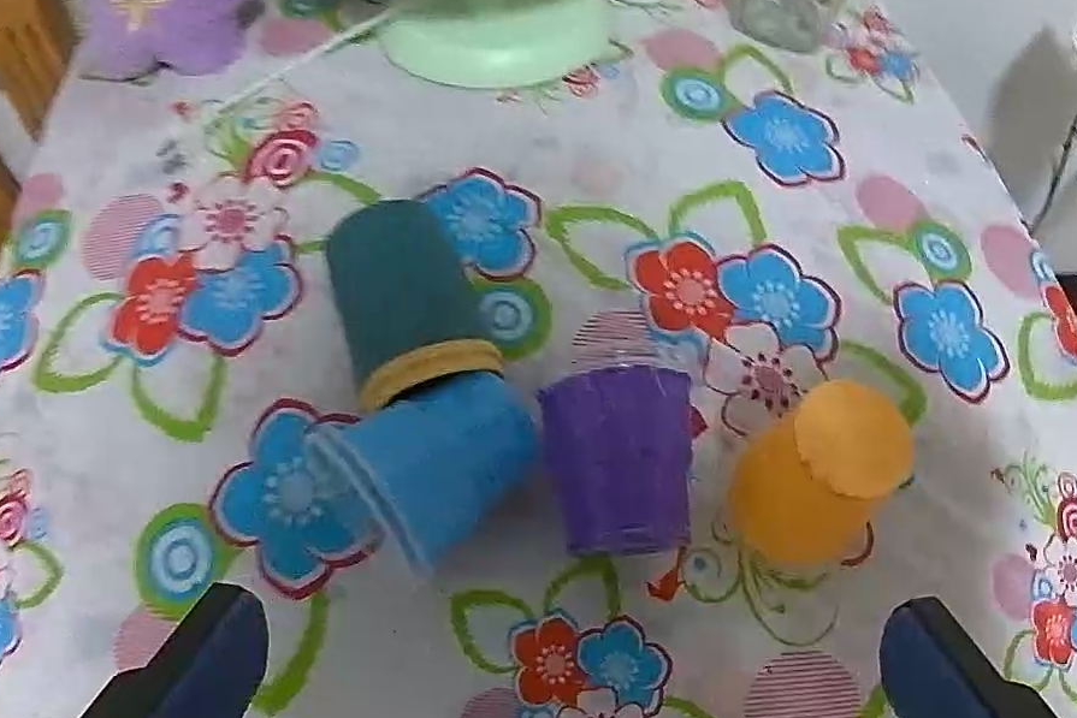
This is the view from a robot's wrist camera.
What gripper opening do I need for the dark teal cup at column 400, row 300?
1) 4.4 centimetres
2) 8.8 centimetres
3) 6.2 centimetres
3
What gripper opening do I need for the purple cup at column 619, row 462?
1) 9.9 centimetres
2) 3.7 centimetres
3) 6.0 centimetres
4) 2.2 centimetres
3
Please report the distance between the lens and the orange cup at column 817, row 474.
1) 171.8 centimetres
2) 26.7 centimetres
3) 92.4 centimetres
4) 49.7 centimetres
2
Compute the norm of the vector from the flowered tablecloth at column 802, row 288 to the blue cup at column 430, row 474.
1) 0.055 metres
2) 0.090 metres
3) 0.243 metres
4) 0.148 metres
3
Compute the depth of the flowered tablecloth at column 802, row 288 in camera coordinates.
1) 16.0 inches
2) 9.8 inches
1
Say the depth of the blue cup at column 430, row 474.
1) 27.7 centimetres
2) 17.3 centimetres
1
